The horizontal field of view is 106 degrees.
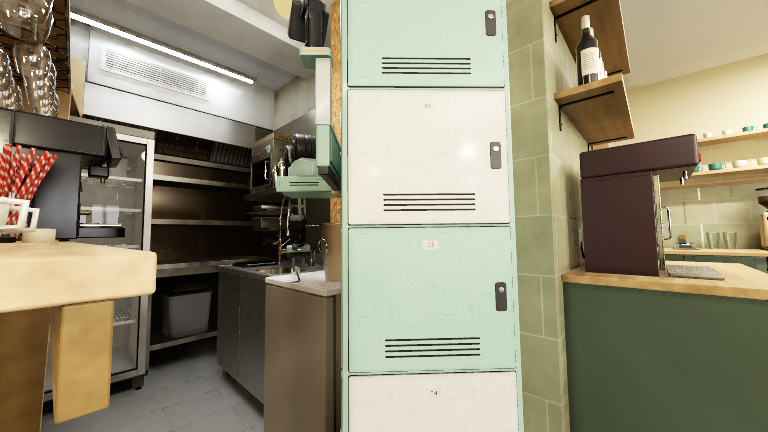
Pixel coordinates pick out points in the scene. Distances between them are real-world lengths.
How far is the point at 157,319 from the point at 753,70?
5.91 meters

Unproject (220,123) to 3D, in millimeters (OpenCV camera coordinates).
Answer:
(-1535, -869, 2719)

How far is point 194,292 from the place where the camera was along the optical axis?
255.9cm

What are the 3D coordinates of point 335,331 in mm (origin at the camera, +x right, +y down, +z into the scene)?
(-204, 486, 1219)

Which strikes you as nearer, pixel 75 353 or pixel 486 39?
pixel 75 353

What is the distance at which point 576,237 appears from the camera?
1.34 meters

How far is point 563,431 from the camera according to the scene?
40.98 inches

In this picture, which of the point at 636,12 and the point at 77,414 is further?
the point at 636,12

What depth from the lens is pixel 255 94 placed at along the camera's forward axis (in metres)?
2.97

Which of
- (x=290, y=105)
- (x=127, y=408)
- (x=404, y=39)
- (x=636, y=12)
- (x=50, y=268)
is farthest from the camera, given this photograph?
(x=290, y=105)

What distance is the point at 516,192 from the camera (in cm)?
118.1

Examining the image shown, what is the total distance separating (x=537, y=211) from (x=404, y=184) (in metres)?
0.75

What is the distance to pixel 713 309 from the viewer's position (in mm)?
866

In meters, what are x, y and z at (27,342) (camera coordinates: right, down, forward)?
(-1.808, 0.641, 1.468)

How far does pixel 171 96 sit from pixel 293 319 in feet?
7.55

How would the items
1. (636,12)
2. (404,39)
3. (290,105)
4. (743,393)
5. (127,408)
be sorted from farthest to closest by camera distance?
(290,105) → (636,12) → (127,408) → (743,393) → (404,39)

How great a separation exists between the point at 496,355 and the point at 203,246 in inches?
128.97

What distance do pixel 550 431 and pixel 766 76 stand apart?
3691 mm

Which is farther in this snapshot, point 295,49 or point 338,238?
point 295,49

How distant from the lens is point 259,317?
69.47 inches

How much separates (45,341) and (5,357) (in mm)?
133

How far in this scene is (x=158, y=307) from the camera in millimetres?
2774

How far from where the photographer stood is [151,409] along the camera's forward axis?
182.4cm
